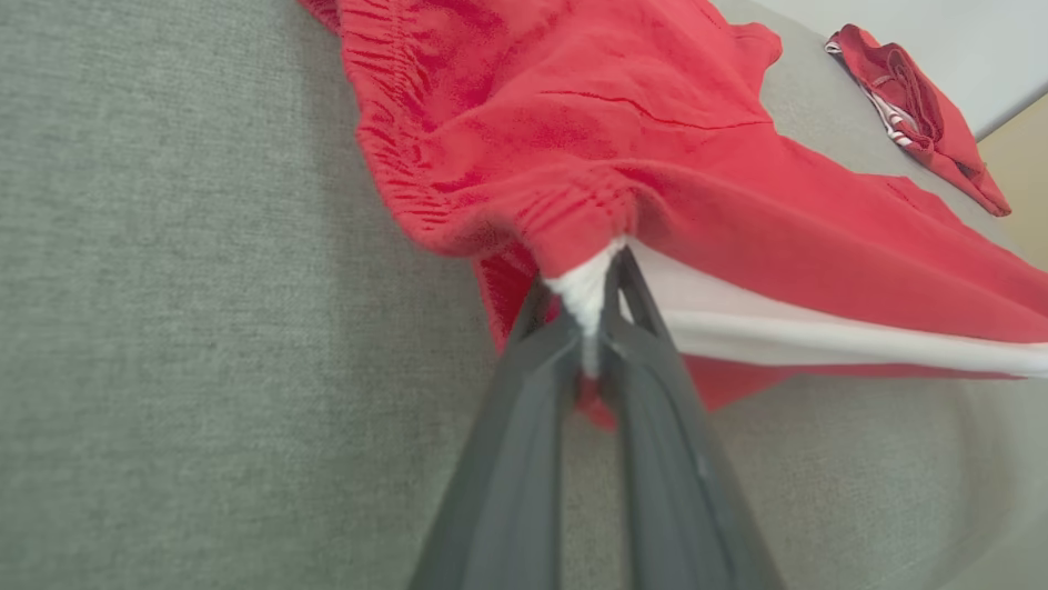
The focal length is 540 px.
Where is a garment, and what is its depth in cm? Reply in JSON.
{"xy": [928, 130], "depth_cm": 46.6}
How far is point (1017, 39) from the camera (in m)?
0.97
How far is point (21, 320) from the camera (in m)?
0.10
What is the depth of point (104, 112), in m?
0.13
